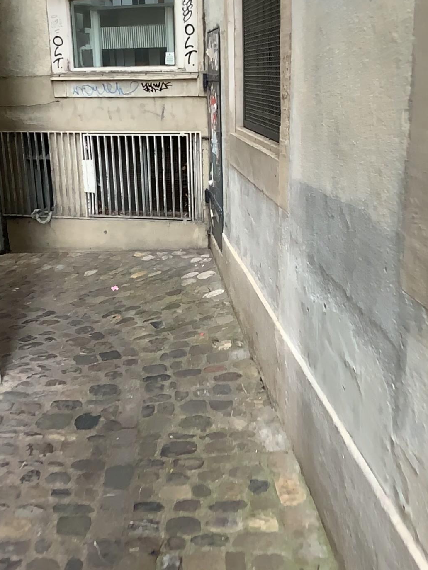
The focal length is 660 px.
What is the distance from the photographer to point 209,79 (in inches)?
150

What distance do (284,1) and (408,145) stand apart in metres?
1.09

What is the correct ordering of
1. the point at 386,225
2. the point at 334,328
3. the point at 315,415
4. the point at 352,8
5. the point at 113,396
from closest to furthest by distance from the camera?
the point at 386,225, the point at 352,8, the point at 334,328, the point at 315,415, the point at 113,396

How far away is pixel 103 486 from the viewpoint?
218 centimetres

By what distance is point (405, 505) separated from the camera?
1.34 m

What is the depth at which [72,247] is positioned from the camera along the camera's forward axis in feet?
15.5

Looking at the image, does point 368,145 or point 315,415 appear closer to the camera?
point 368,145

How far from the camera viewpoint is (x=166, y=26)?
4370mm

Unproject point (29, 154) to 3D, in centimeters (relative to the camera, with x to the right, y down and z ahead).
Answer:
(-133, -94, 469)

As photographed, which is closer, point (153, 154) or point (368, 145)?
point (368, 145)

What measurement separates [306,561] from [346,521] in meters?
0.23

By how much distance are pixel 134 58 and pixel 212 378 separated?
2.61m

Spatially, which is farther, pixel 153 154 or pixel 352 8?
pixel 153 154

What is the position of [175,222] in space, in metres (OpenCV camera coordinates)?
(-0.27, -0.44, 4.61)

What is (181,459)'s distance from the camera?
7.56ft

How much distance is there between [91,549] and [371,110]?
1426 millimetres

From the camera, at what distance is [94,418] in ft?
8.37

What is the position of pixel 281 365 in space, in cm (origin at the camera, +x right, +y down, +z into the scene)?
(24, 28, 234)

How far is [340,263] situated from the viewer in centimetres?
169

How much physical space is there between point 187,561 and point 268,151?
151 cm

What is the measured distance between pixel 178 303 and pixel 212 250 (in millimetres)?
807

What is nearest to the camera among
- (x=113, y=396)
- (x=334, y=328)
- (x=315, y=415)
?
(x=334, y=328)

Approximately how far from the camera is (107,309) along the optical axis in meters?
3.63
